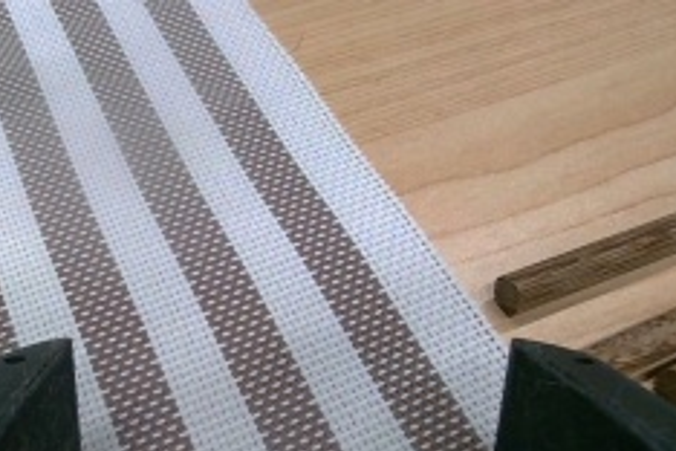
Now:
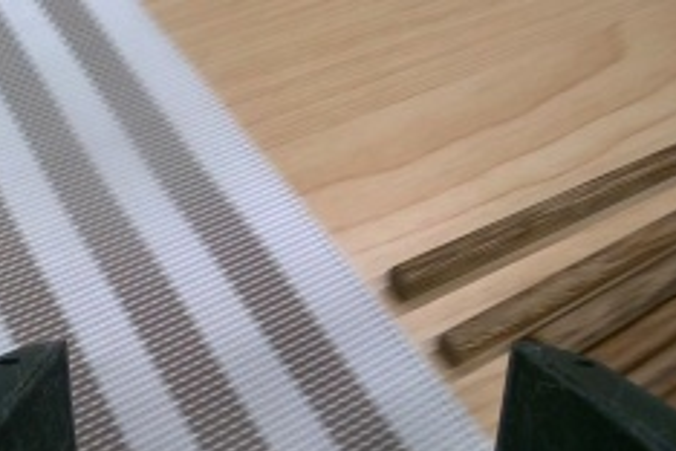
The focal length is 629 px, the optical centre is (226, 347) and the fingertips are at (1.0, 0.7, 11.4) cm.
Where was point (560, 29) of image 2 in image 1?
out of view
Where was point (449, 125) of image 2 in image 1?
[571, 123]
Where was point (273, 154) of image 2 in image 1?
[369, 149]
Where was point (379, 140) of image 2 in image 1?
[491, 138]
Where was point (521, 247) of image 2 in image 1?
[655, 260]
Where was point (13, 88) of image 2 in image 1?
[97, 67]
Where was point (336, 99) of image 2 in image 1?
[443, 91]
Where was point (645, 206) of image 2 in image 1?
out of view
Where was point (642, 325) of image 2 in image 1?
out of view
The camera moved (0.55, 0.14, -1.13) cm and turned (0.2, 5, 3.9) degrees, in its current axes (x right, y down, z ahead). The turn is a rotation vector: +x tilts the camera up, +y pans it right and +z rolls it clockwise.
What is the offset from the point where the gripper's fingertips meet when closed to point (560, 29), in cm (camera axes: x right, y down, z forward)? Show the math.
Same point in image 1: out of view, so can't triangulate
Depth ≈ 18.4 cm
Right of the camera ≈ 9.9 cm
Down from the camera ≈ -9.4 cm
Offset = (right, down, depth) - fingertips = (9.9, -9.4, 18.4) - (1.0, 0.7, 11.4) = (8.9, -10.1, 7.0) cm
Would the fingertips close on that exact spot? no
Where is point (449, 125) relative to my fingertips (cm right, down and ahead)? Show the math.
Same point in image 1: (571, 123)
Lens distortion: small
Corrected for the turn = (571, 123) rotated by (-0.2, -5, -3.9) degrees = (487, 114)
Disparity in x = 487 - 449 = 38 px
Pixels from centre = 487 - 226 = 261 px
Depth = (focal length · move right - pixels from centre · move ahead) / disparity = (629 · 0.55 - 261 · (-1.13)) / 38 = (345.95 - (-294.93)) / 38 = 640.88 / 38 = 16.9 cm
Right of the camera = (x - centre x) · depth / focal length = (449 - 226) · 16.9 / 629 = 6.0 cm
Down from the camera = (y - centre y) · depth / focal length = (125 - 347) · 16.9 / 629 = -6.0 cm
Offset = (right, down, depth) - fingertips = (6.0, -6.0, 16.9) - (1.0, 0.7, 11.4) = (5.0, -6.7, 5.5) cm
Would the fingertips close on that exact spot? no
